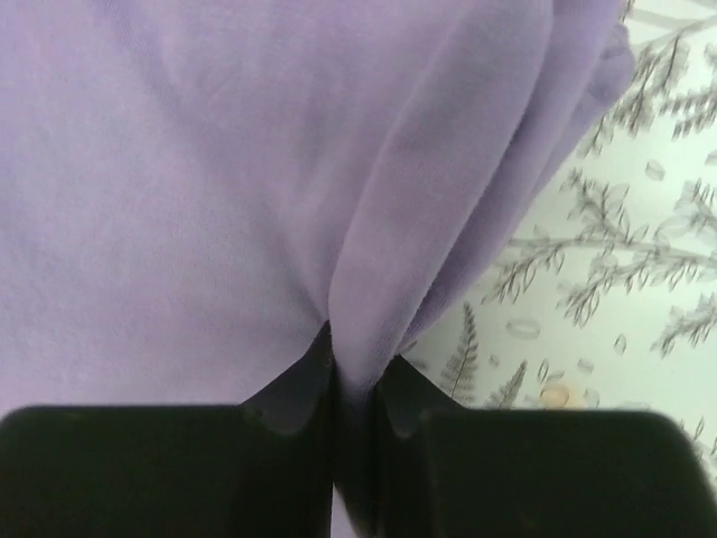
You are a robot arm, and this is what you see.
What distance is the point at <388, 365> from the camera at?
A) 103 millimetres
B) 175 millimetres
A)
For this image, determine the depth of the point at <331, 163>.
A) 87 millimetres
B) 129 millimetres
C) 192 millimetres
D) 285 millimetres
B)
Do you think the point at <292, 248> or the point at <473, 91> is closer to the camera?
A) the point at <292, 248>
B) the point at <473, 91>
B)
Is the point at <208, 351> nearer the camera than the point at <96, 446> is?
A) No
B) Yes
A)
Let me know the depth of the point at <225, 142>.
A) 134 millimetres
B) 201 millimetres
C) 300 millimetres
A)
